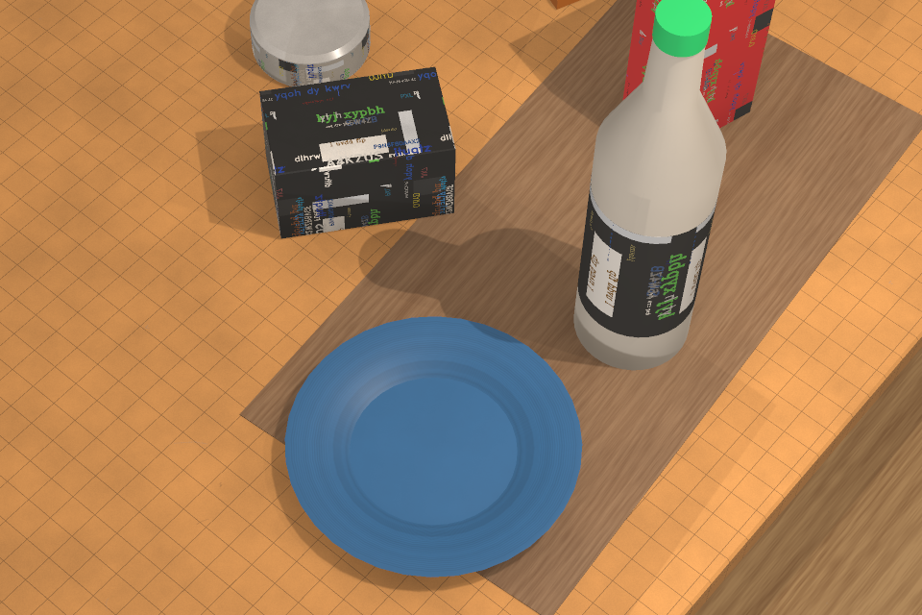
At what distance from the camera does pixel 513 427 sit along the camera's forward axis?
1247mm

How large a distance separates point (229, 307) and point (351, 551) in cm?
20.3

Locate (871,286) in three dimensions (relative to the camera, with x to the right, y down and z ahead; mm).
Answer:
(275, -14, 1317)

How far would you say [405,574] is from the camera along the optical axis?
46.40 inches

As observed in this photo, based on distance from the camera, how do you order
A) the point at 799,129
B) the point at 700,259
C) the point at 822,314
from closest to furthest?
the point at 700,259 → the point at 822,314 → the point at 799,129

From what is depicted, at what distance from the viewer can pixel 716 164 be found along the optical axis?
112.7 centimetres

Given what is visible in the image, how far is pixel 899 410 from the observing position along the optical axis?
201.0 centimetres

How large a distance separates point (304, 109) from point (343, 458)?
9.31 inches

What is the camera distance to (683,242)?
1162 millimetres

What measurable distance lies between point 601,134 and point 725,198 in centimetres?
24.0

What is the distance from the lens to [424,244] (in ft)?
4.355

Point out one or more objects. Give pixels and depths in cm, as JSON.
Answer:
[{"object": "box", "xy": [358, 152], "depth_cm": 127.8}, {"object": "can", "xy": [309, 38], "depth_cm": 137.9}]

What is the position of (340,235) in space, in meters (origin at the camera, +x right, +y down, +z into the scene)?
(-0.081, -0.048, 1.331)

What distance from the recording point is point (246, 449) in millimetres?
1240

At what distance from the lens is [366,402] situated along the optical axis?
4.114 feet

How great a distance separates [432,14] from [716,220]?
26.7 cm

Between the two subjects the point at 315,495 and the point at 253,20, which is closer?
the point at 315,495

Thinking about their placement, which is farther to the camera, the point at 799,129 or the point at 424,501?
the point at 799,129
